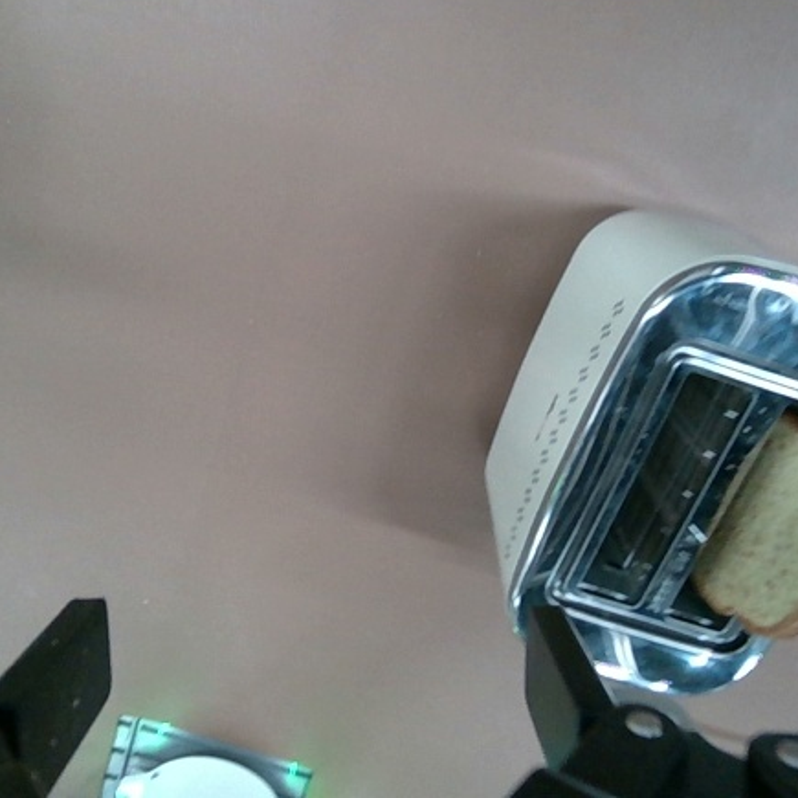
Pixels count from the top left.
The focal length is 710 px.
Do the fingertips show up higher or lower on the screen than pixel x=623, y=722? higher
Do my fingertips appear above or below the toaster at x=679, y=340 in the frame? below
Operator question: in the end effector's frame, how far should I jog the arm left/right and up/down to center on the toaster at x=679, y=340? 6.2 in to the right; 1.9 in up
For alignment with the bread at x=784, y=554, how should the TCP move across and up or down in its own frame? 8.5 in to the right; 2.2 in down
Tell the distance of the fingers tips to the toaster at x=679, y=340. 9.5 in
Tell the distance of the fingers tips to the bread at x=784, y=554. 11.1 in
